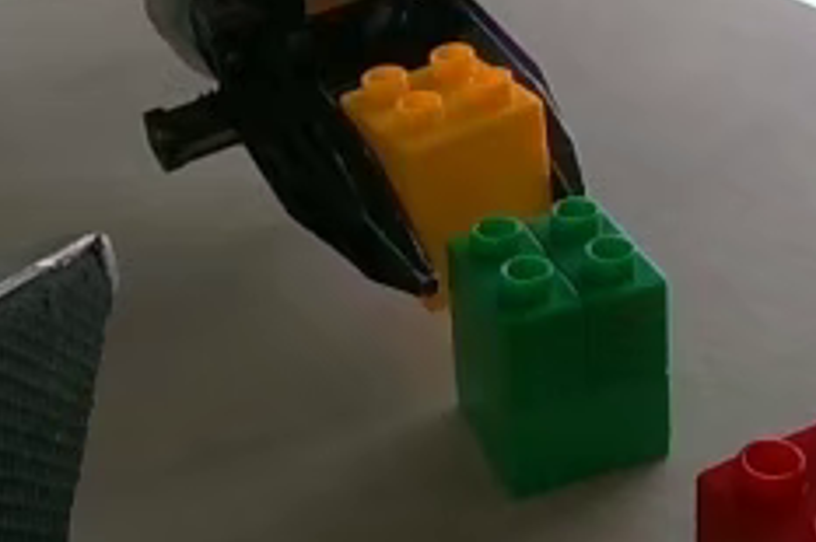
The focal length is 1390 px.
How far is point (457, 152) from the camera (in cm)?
27.6
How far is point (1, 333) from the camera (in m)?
0.08
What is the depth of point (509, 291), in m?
0.23
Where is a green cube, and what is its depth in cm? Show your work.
Pixel: (555, 295)
Endpoints: (550, 213), (573, 482)
Size in pixels = sqrt((573 - 550)^2 + (482 - 213)^2) = 270 px
Real size: about 4.9 cm
Depth = focal length * real size / size in pixels = 1390 * 4.9 / 270 = 25.2 cm
